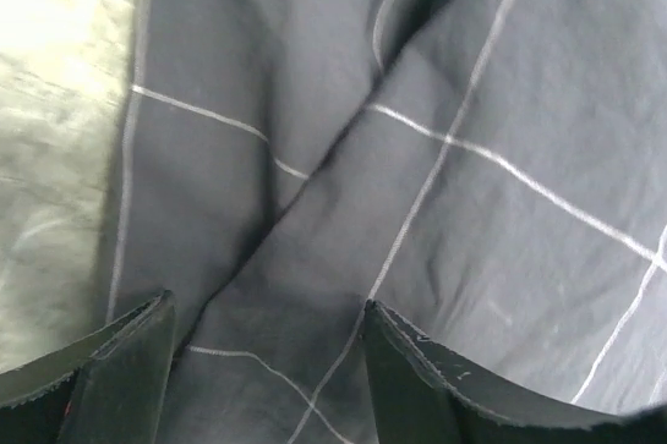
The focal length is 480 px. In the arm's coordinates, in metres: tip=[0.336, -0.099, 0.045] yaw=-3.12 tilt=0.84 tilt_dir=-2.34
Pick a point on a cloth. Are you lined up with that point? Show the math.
Cloth: at (266, 310)
Spot straight below the gripper: (266, 306)
Gap right in the picture ≈ 0.000 m
Gap up in the picture ≈ -0.002 m
Picture right, in the arm's axes = (cos(yaw), sin(yaw)) = (cos(-3.12), sin(-3.12)) = (-1.000, -0.022)
Picture up, in the arm's axes = (-sin(yaw), cos(yaw)) = (0.022, -1.000)
Move = gap right * picture right + gap up * picture up = 0.000 * (-1.000, -0.022) + (-0.002) * (0.022, -1.000) = (0.000, 0.002) m
Goal = tip + move = (0.336, -0.099) + (0.000, 0.002) = (0.336, -0.097) m
Length of the move = sqrt(0.000^2 + 0.002^2) = 0.002 m
Lined up (within 0.02 m)? 0.002 < 0.02, so yes
